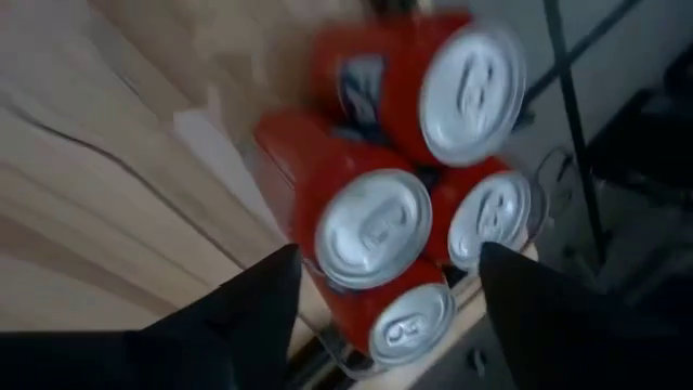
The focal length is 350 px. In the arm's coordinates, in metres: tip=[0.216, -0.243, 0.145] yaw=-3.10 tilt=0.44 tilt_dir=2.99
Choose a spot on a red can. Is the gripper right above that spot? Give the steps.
Red can: pixel (354, 205)
Where the gripper would land: (345, 215)
Gap right in the image ≈ 0.004 m
Gap up in the image ≈ 0.003 m
Image right, in the arm's axes = (cos(yaw), sin(yaw)) = (cos(-3.10), sin(-3.10)) = (-0.999, -0.042)
Image up, in the arm's axes = (-sin(yaw), cos(yaw)) = (0.042, -0.999)
Move = gap right * image right + gap up * image up = 0.004 * (-0.999, -0.042) + 0.003 * (0.042, -0.999) = (-0.004, -0.003) m
New position = tip + move = (0.216, -0.243) + (-0.004, -0.003) = (0.212, -0.246) m
Distance to move = sqrt((-0.004)^2 + (-0.003)^2) = 0.005 m
Lined up (within 0.02 m)? 0.005 < 0.02, so yes
